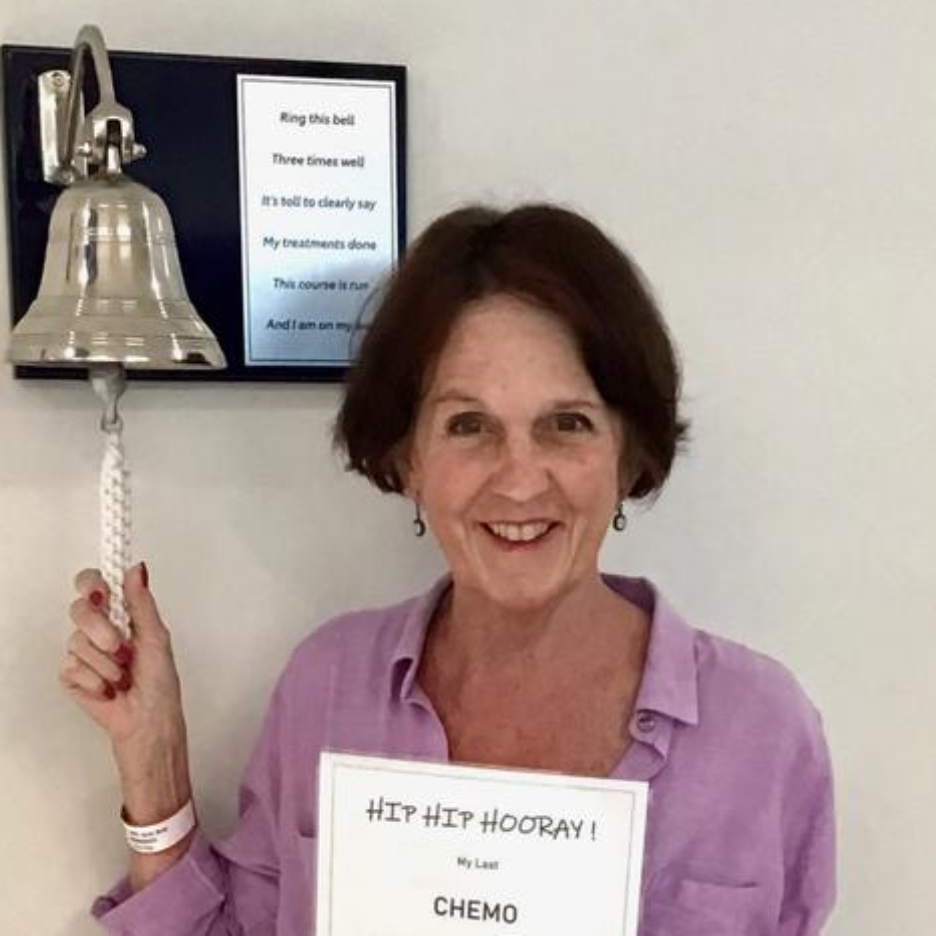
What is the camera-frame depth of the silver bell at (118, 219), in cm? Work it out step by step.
Edges: (87, 25), (219, 371)
True size across the line of sight ~ 25.3 cm
Apparent size = sqrt((219 - 87)**2 + (371 - 25)**2) = 370 px
Focal length ~ 1500 px
Depth = focal length * true size / apparent size = 1500 * 25.3 / 370 = 102.6 cm
